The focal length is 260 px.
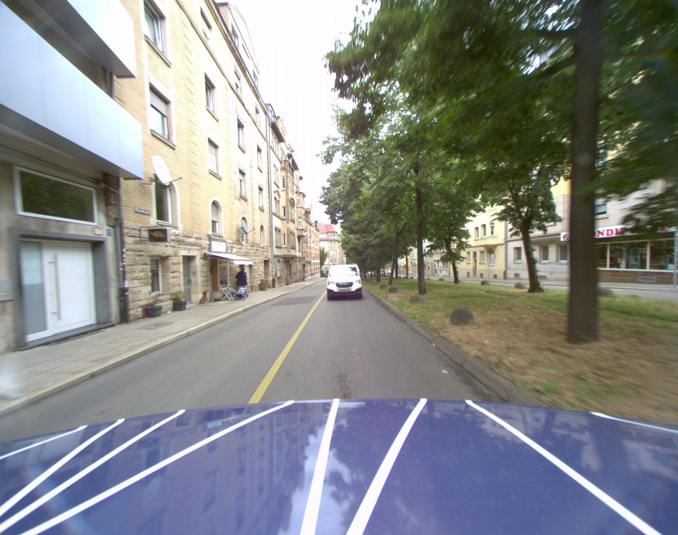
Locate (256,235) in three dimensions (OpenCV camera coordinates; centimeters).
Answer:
(-648, -247, 2011)

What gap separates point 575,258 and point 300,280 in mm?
34624

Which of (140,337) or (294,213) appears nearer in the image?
(140,337)

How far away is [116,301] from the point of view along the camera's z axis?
7.52m

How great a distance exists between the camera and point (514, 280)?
2639cm

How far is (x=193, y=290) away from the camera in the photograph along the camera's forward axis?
38.7 ft

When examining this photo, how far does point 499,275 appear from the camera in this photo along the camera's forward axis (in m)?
30.6

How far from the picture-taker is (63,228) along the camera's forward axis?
613cm

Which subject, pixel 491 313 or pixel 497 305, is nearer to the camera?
pixel 491 313

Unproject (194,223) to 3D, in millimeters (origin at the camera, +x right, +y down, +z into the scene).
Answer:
(-6602, -1985, 11719)

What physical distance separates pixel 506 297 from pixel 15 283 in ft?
48.4

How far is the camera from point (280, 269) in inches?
1079

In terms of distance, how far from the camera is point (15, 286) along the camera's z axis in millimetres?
5096

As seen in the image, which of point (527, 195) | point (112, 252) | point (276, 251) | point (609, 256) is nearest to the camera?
point (112, 252)

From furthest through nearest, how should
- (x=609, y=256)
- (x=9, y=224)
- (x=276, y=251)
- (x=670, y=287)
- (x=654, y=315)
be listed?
(x=276, y=251), (x=609, y=256), (x=670, y=287), (x=654, y=315), (x=9, y=224)

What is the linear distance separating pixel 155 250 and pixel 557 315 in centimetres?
1250

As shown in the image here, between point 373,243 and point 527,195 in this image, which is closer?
point 527,195

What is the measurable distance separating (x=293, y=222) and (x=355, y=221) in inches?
422

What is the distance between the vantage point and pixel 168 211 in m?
10.4

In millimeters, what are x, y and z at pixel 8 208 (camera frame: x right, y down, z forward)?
(-6603, -1171, 5102)

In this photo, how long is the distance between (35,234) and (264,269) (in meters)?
16.3

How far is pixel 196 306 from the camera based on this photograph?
434 inches

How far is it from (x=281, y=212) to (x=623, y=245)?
87.6 ft
